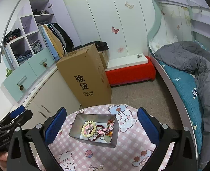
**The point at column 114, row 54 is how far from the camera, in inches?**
58.1 in.

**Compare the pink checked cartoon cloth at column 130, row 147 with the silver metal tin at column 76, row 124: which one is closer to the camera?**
The pink checked cartoon cloth.

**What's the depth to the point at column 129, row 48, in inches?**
54.2 in.

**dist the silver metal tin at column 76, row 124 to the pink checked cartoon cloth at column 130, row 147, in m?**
0.202 m.

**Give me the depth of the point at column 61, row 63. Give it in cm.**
87.7 cm.

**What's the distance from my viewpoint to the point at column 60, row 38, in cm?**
104.3 cm.

